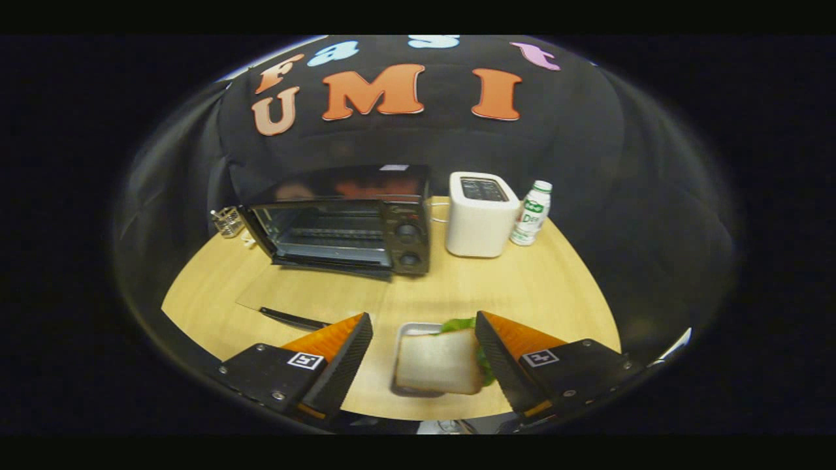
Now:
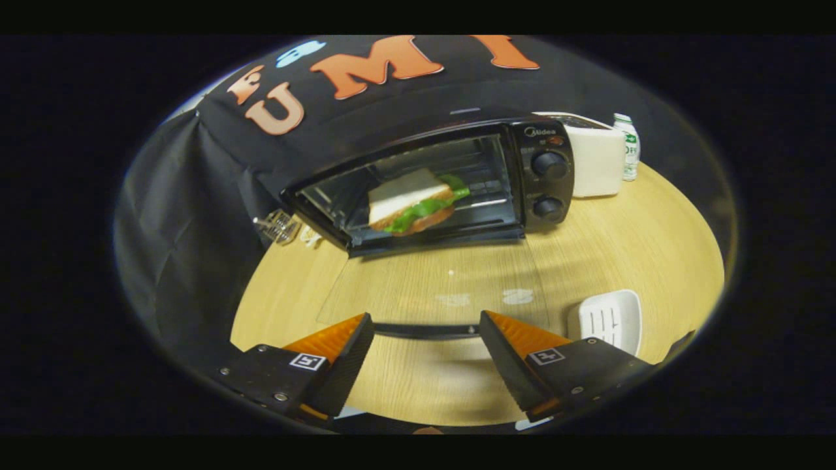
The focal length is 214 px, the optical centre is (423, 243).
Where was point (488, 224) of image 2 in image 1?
[369, 263]
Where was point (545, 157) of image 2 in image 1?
[404, 227]
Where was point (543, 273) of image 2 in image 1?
[396, 306]
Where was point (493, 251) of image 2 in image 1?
[367, 283]
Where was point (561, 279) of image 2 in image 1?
[407, 313]
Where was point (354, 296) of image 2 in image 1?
[266, 293]
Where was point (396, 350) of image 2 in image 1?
[284, 337]
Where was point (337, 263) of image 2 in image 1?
[262, 265]
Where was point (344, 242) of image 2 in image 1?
[271, 251]
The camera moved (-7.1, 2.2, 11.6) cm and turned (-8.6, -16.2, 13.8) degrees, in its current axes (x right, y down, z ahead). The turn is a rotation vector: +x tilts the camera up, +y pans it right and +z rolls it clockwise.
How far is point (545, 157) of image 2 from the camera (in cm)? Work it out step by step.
In image 1: (404, 227)
Lens distortion: too large to triangulate
Estimated depth ~ 16.3 cm
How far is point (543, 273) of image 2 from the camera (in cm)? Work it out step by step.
In image 1: (396, 306)
Lens distortion: too large to triangulate
Estimated depth ~ 23.1 cm
